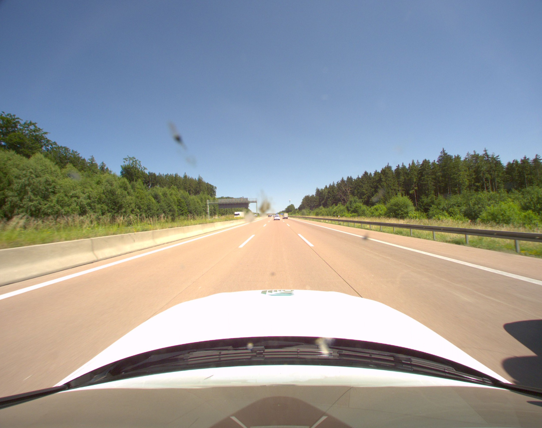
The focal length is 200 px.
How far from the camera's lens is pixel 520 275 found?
4.79m

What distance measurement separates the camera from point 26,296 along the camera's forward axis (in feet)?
13.1

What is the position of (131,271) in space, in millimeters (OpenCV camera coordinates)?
(-4114, 1655, 5800)

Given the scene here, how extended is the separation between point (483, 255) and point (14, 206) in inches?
1996

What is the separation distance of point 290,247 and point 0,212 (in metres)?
45.6

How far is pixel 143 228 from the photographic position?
10466 mm

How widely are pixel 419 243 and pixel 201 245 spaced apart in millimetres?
10938

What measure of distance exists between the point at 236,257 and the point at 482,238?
12994mm

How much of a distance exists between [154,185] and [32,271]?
79.3 metres

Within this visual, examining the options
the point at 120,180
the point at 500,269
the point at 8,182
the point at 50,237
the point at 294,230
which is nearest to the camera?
the point at 500,269

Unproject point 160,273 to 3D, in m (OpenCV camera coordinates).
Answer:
(-3.07, 1.62, 5.47)

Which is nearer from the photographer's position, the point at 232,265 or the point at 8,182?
the point at 232,265

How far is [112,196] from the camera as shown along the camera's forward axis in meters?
46.1

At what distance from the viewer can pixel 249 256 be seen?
24.4 feet

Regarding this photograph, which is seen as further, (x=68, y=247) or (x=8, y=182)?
(x=8, y=182)

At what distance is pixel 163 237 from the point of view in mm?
11690

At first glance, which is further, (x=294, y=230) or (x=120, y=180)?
(x=120, y=180)

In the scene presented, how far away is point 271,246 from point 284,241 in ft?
5.48

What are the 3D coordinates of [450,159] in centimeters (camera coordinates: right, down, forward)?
(6845, -2056, 7920)

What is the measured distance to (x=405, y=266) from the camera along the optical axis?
5.77 metres

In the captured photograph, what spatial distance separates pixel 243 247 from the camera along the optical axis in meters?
9.76

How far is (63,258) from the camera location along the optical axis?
617 cm

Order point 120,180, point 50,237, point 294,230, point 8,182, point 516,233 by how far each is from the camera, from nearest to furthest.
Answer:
point 50,237, point 516,233, point 294,230, point 8,182, point 120,180
